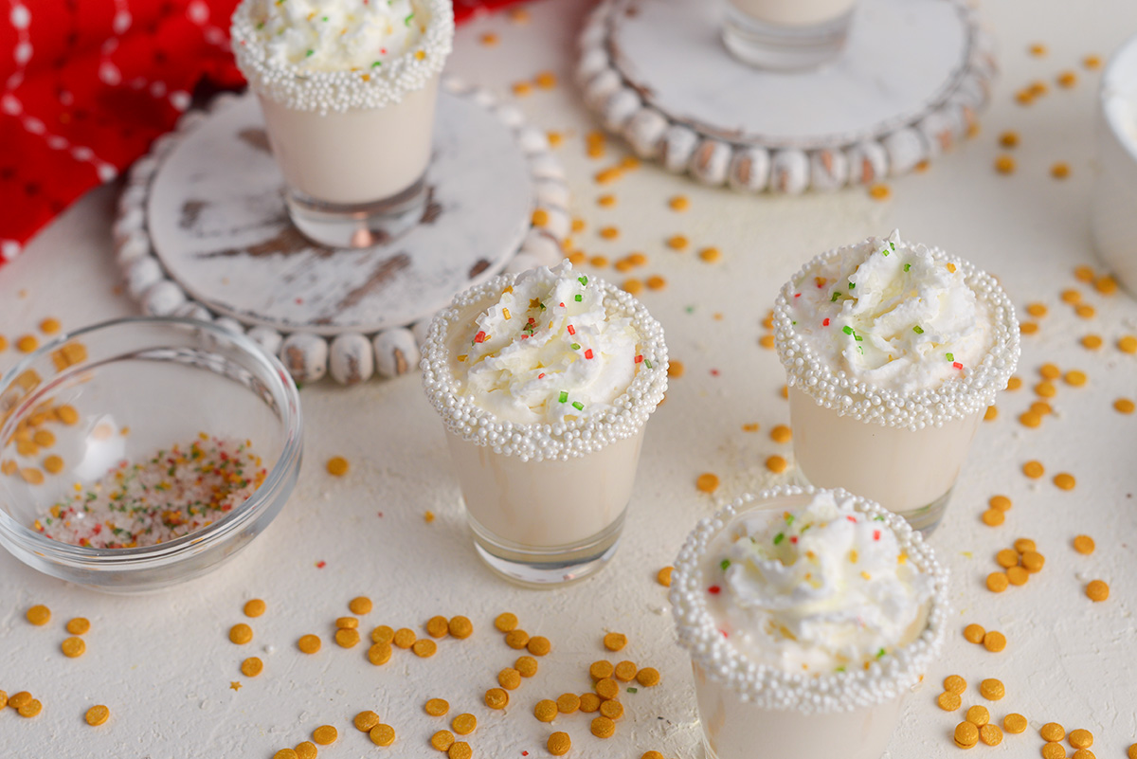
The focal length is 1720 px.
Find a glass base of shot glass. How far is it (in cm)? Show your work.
Position in the image: (547, 557)
Edges: (478, 554), (614, 554)
Apparent size = 614 − 478 = 136 px
Real size ≈ 3.2 cm
Depth = focal length × real size / apparent size = 1720 × 3.2 / 136 = 40.5 cm
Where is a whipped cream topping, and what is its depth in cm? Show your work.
Position in the image: (814, 587)
Edges: (703, 572), (928, 600)
Apparent size = √((928 − 703)² + (600 − 572)²) = 227 px
Real size ≈ 4.5 cm
Depth = focal length × real size / apparent size = 1720 × 4.5 / 227 = 34.1 cm
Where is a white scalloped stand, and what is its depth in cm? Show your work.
Position in the image: (318, 290)
Edges: (117, 256), (568, 215)
Apparent size = √((568 − 117)² + (256 − 215)²) = 453 px
Real size ≈ 12.5 cm
Depth = focal length × real size / apparent size = 1720 × 12.5 / 453 = 47.5 cm
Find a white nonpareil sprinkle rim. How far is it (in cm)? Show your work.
Position in the image: (803, 683)
Edges: (673, 608), (942, 640)
Apparent size = √((942 − 673)² + (640 − 608)²) = 271 px
Real size ≈ 5.3 cm
Depth = focal length × real size / apparent size = 1720 × 5.3 / 271 = 33.6 cm
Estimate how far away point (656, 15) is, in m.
0.548
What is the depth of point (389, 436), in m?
0.449
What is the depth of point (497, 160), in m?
0.499
